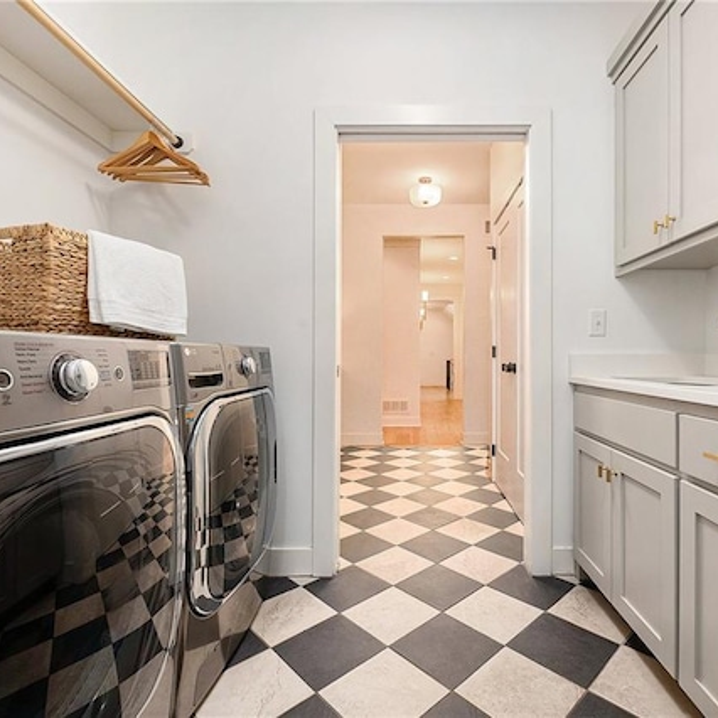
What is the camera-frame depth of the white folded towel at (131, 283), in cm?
125.3
